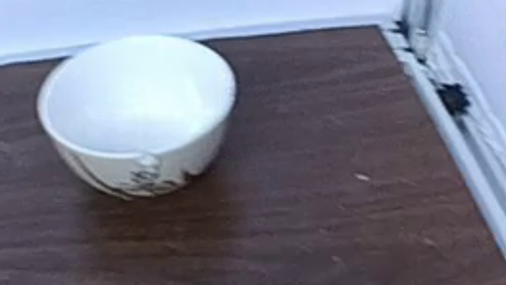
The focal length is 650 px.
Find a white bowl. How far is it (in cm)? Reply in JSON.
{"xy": [139, 114], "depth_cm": 42.8}
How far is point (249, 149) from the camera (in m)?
0.444
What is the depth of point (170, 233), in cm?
38.9
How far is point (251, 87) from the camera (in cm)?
49.3
